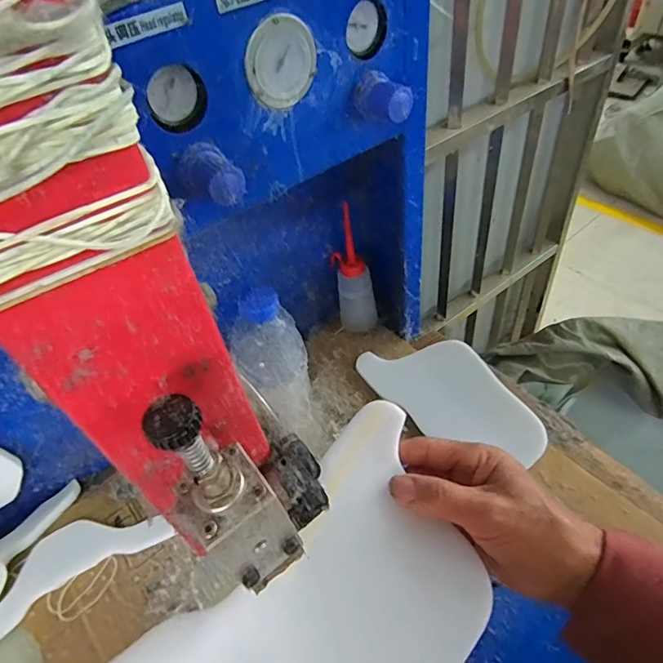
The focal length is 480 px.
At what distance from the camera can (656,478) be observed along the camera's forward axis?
32.00 inches

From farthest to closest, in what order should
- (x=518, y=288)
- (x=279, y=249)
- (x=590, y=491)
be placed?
(x=518, y=288) > (x=279, y=249) > (x=590, y=491)

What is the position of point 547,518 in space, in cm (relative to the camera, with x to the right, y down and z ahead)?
(12.8, 11.1, 28.5)

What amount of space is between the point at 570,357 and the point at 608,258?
3.492 ft

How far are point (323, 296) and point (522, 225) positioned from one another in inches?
21.47

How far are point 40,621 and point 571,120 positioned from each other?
107.1 centimetres

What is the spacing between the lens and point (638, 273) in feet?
5.127

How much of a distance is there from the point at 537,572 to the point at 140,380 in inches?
10.11

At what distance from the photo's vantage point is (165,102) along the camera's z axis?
32.1cm

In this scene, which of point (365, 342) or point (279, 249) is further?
point (365, 342)

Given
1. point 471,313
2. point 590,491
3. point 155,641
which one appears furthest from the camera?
point 471,313

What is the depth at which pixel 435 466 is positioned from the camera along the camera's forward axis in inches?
12.96

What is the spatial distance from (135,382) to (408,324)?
512 millimetres

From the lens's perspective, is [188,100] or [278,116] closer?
[188,100]

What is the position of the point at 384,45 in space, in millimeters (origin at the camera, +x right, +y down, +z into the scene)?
(43, -231, 388)

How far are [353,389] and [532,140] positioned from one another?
1.877ft

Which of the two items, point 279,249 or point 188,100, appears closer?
point 188,100

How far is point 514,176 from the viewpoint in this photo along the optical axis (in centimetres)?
89.7

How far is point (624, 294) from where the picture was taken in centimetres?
152.2

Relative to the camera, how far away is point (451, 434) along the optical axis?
0.556m

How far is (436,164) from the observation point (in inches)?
30.57

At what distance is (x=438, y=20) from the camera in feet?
2.011

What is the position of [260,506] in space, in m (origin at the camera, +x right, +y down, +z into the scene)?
(-0.029, 0.073, 0.200)
